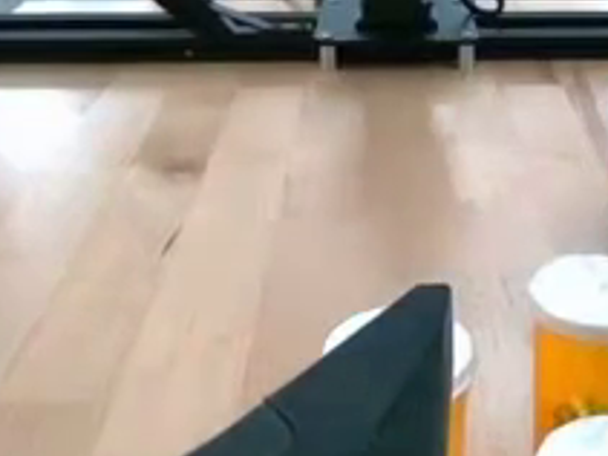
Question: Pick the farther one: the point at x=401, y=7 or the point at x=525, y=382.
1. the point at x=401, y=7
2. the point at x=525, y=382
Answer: 1.

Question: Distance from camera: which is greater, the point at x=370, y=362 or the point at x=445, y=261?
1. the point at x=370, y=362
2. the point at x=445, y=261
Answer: 2.

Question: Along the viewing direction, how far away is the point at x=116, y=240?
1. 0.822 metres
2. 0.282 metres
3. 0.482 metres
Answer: 3.

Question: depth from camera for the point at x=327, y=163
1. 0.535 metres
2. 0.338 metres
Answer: 1.

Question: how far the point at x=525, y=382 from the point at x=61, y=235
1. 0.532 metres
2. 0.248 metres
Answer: 2.

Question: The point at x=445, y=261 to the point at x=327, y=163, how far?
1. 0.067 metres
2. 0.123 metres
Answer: 2.

